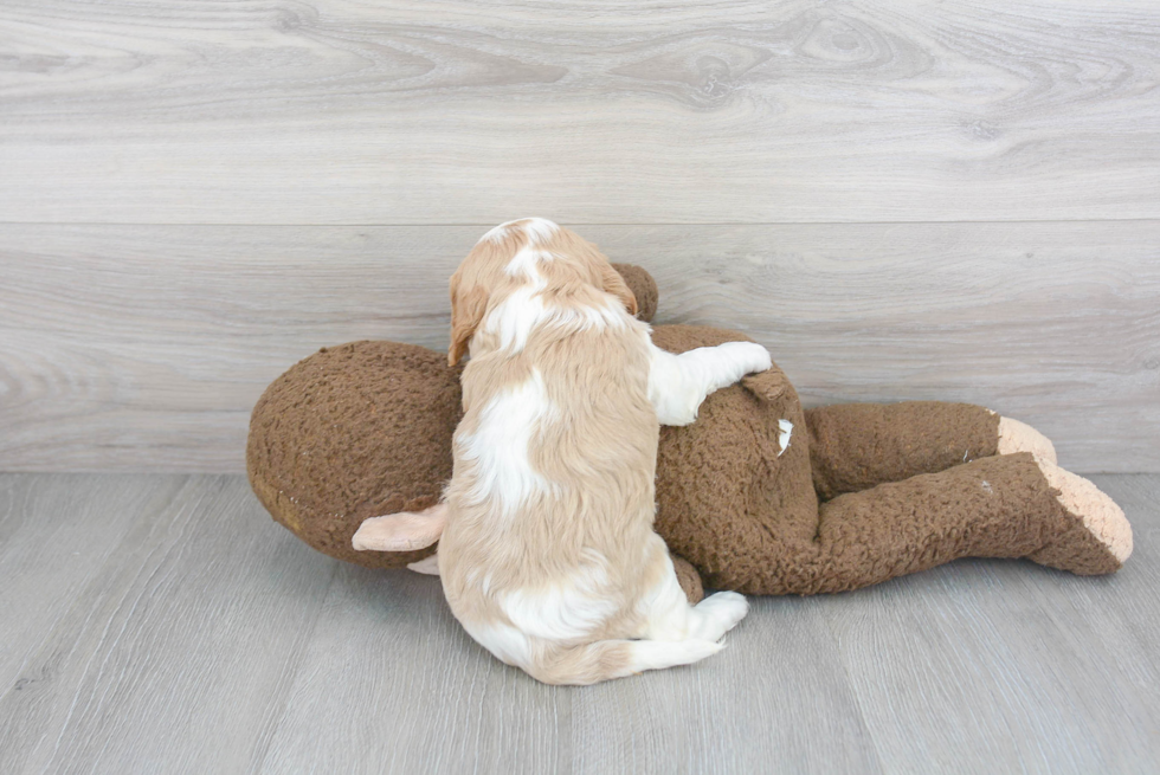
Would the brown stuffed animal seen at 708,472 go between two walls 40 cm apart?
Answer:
yes
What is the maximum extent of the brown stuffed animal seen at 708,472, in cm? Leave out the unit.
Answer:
54.0
